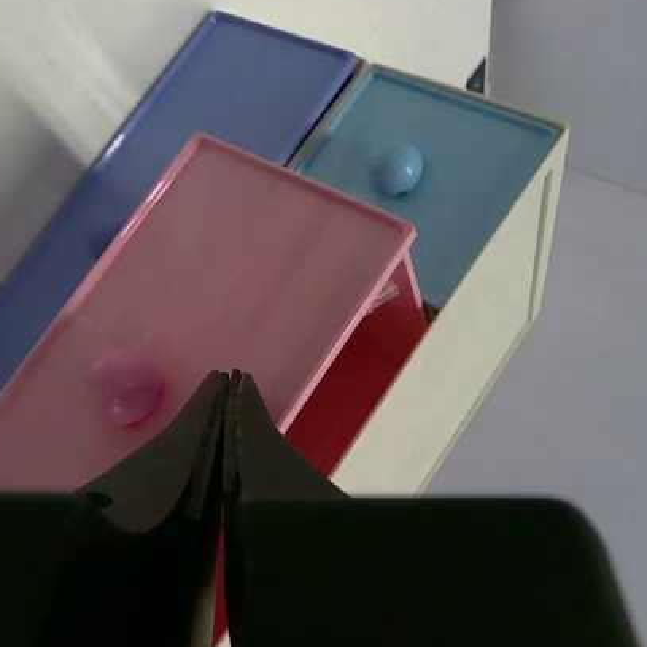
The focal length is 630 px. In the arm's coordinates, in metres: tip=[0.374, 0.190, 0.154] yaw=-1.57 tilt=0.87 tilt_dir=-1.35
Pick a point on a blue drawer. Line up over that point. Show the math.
Blue drawer: pixel (393, 120)
Going straight down, the gripper lands at: (147, 330)
Gap right in the picture: about 0.132 m
Gap up in the picture: about 0.012 m
Picture right, in the arm's axes = (cos(yaw), sin(yaw)) = (cos(-1.57), sin(-1.57)) = (0.001, -1.000)
Picture up, in the arm's axes = (-sin(yaw), cos(yaw)) = (1.000, 0.001)
Move = gap right * picture right + gap up * picture up = 0.132 * (0.001, -1.000) + 0.012 * (1.000, 0.001) = (0.012, -0.132) m
Goal = tip + move = (0.374, 0.190) + (0.012, -0.132) = (0.386, 0.058) m
Distance to move = sqrt(0.012^2 + (-0.132)^2) = 0.133 m
Already lined up (within 0.02 m)? 0.133 >= 0.02, so no
